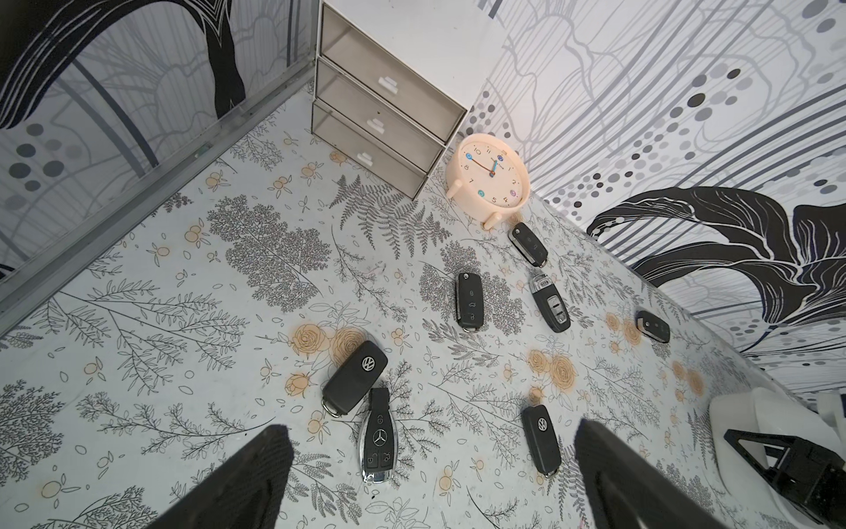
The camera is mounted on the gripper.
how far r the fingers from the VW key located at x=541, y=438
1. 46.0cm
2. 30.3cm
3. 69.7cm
2
